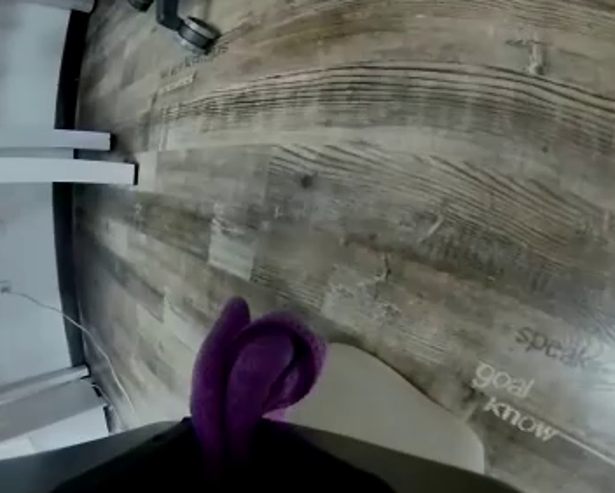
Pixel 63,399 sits eighty-four centimetres from the camera.
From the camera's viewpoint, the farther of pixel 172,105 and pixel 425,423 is pixel 172,105.
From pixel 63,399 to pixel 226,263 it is one hundred thirty-nine centimetres.
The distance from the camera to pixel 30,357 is seventy-nine centimetres.
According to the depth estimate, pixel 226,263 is forty-one centimetres from the camera.
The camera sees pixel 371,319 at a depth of thirty centimetres.
